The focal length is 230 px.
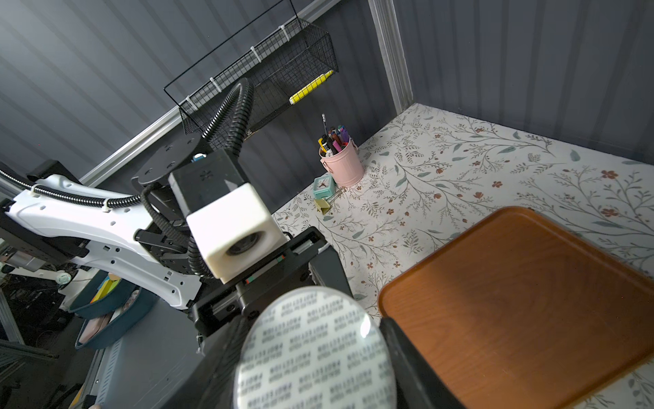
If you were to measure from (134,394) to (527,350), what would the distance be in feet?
2.662

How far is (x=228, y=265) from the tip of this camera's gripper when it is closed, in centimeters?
4.7

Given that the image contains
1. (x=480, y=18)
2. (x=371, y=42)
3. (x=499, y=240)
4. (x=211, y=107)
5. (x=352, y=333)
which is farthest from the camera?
(x=371, y=42)

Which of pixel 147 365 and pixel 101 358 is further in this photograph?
pixel 101 358

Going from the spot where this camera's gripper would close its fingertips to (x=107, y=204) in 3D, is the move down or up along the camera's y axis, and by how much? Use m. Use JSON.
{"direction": "up", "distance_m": 0.047}

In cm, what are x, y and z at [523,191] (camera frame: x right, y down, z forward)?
(38.0, -1.6, 42.0)

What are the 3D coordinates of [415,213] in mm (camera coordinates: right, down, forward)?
(217, 26, 505)

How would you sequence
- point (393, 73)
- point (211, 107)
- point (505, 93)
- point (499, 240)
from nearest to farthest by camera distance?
point (499, 240) < point (505, 93) < point (211, 107) < point (393, 73)

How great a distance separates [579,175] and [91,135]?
1.004 meters

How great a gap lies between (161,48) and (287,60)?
291 mm

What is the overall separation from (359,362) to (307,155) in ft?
2.399

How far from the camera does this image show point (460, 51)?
53.6 centimetres

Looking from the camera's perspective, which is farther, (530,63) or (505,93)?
(505,93)

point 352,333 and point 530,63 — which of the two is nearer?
point 352,333

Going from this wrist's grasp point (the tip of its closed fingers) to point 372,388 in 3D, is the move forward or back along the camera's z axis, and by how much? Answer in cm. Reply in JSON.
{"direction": "back", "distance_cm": 2.4}

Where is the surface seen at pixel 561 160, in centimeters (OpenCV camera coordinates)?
(45.1, -6.9, 42.1)

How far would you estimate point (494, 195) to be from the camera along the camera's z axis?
44.3 cm

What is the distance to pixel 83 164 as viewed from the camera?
56.6cm

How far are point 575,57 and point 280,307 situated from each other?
0.574m

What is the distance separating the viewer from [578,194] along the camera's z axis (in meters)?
0.375

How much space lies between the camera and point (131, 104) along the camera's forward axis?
21.42 inches

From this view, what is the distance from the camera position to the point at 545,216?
1.243 ft

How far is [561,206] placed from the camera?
1.238 feet

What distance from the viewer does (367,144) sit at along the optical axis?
751mm

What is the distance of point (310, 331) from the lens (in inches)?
3.17

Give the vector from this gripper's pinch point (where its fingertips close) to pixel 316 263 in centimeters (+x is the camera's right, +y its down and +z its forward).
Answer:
(-0.1, -1.1, 5.9)

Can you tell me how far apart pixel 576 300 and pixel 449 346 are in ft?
0.556
